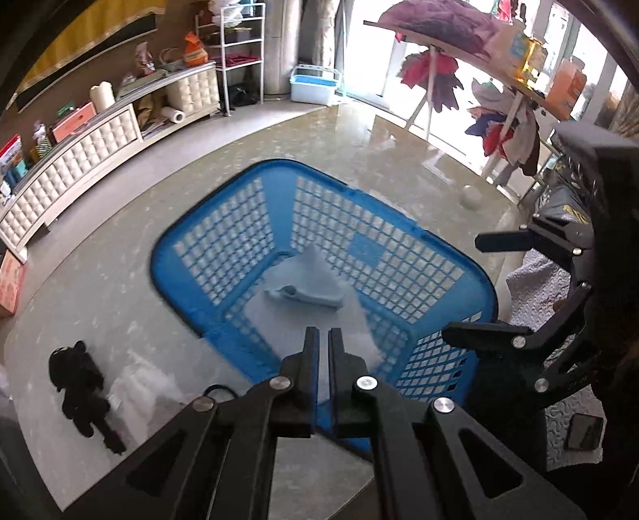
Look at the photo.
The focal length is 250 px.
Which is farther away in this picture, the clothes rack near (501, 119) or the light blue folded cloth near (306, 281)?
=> the clothes rack
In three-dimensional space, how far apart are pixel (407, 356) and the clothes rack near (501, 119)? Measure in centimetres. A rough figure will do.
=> 82 centimeters
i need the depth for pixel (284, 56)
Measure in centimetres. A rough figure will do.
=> 133 centimeters
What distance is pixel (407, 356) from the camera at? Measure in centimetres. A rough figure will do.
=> 27 centimeters
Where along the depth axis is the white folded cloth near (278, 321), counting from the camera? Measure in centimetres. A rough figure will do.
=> 23 centimeters
